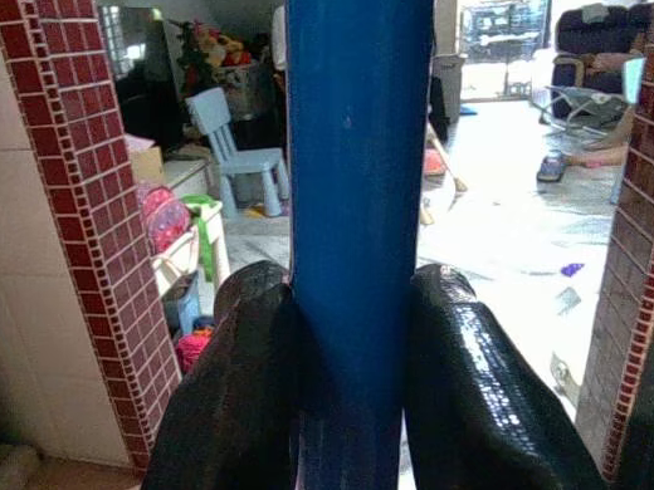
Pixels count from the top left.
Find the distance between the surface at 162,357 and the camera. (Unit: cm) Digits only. 109.3
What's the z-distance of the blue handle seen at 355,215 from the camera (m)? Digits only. 0.076
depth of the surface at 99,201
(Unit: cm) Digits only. 88.5
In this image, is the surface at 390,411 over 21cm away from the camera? no
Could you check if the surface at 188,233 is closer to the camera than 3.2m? yes
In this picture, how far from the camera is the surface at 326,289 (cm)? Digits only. 8.0
